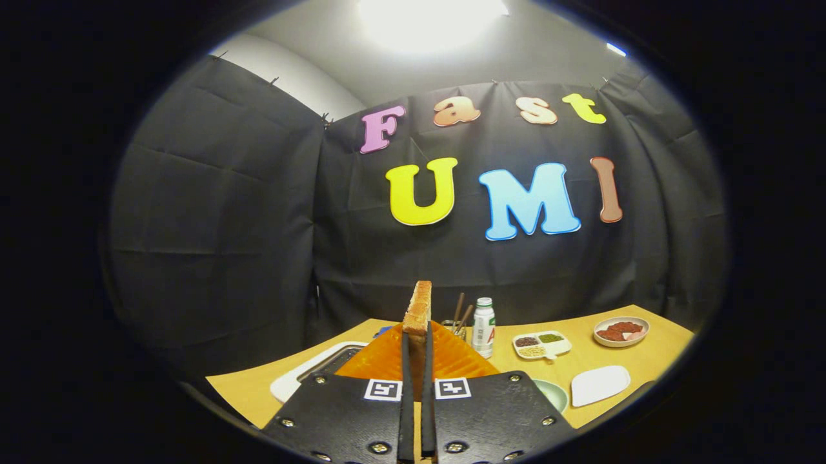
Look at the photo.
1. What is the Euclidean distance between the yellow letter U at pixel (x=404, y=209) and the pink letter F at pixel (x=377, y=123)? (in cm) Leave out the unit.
57.8
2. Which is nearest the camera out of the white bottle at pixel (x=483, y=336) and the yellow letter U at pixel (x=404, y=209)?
white bottle
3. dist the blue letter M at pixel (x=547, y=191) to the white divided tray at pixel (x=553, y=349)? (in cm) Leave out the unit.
59.5
